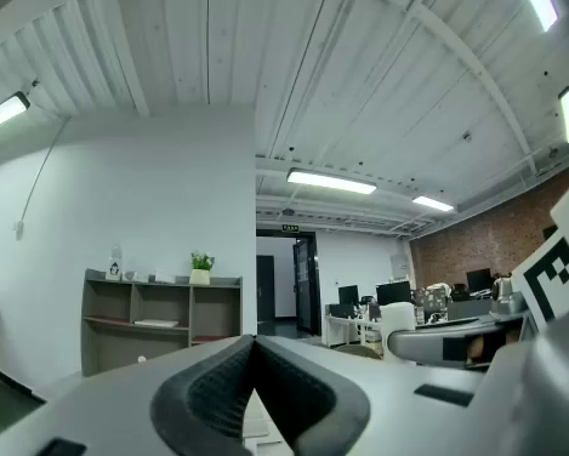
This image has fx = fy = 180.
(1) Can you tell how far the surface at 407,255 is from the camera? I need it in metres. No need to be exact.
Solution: It's about 4.97 metres away.
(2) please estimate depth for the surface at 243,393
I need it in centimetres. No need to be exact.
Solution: Somewhere near 8 centimetres.
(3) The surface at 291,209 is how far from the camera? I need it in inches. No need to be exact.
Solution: Approximately 116 inches.
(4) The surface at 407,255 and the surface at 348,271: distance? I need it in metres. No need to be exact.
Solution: Best guess: 2.21 metres.
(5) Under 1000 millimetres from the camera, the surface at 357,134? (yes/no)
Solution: no
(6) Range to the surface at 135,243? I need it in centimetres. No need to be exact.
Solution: Somewhere near 85 centimetres.
